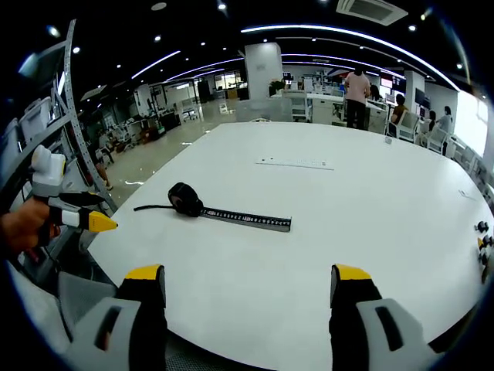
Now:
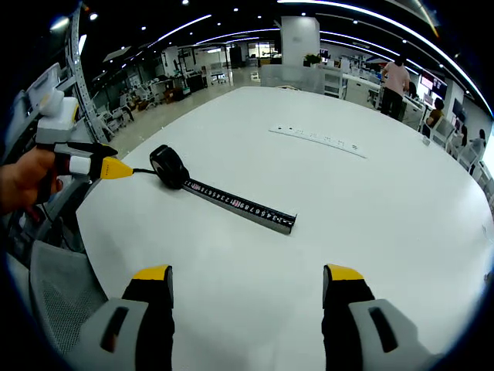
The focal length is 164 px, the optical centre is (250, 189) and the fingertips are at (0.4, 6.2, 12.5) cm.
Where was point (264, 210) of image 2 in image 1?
[268, 219]
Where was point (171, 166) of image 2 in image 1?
[189, 199]
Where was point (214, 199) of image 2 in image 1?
[229, 218]
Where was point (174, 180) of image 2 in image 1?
[192, 210]
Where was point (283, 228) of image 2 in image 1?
[284, 228]
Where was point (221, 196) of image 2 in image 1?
[234, 216]
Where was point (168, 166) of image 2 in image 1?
[187, 199]
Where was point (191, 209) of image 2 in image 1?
[209, 230]
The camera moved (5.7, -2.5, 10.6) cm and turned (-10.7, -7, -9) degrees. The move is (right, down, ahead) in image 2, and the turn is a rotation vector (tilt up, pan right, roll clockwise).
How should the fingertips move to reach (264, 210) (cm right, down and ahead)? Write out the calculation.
Same point in image 1: (268, 219)
Lens distortion: small
Corrected for the turn = (268, 219) rotated by (10.7, 7, 9) degrees = (286, 192)
Shift in x = 286 - 264 = 22 px
Pixels from centre = 286 - 250 = 36 px
Depth = (focal length · move right - pixels from centre · move ahead) / shift = (164 · 5.7 - 36 · 10.6) / 22 = (934.8 - 381.6) / 22 = 553.2 / 22 = 25.1 cm
Right of the camera = (x - centre x) · depth / focal length = (264 - 250) · 25.1 / 164 = 2.1 cm
Down from the camera = (y - centre y) · depth / focal length = (210 - 189) · 25.1 / 164 = 3.2 cm
Offset = (right, down, depth) - fingertips = (2.1, 3.2, 25.1) - (0.4, 6.2, 12.5) = (1.7, -3.0, 12.6) cm
Would the fingertips close on that exact spot? no
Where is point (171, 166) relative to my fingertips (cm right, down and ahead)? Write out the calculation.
Same point in image 1: (189, 199)
Lens distortion: too large to triangulate
Estimated depth ≈ 29.0 cm
Right of the camera ≈ -15.4 cm
Down from the camera ≈ -4.6 cm
Offset = (right, down, depth) - fingertips = (-15.4, -4.6, 29.0) - (0.4, 6.2, 12.5) = (-15.8, -10.8, 16.5) cm
Would the fingertips close on that exact spot? no
